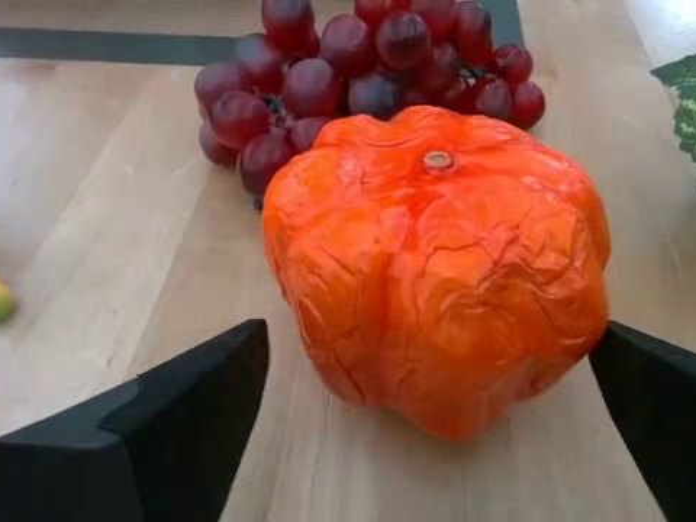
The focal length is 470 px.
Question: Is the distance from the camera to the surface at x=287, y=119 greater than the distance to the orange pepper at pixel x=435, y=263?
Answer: Yes

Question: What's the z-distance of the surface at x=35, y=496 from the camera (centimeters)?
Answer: About 4.9 centimeters

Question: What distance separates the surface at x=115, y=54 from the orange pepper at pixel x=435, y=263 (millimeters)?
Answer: About 225 millimeters

